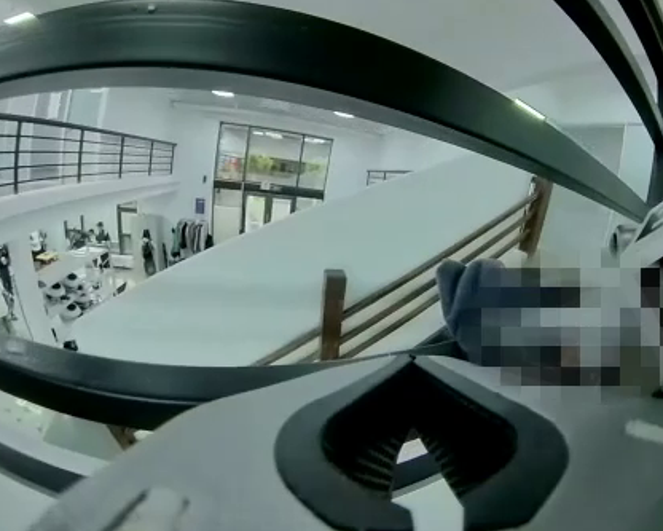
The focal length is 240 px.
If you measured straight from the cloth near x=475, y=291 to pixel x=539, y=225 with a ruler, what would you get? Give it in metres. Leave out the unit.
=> 2.498
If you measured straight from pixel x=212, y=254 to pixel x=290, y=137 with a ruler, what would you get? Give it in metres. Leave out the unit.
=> 6.549
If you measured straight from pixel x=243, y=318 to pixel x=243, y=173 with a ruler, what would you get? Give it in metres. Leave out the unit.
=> 6.529
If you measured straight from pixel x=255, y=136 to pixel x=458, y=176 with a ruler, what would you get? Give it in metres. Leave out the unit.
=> 6.889
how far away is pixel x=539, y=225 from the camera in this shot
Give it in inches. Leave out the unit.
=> 69.2
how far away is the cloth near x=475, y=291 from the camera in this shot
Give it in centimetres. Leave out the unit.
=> 16.9
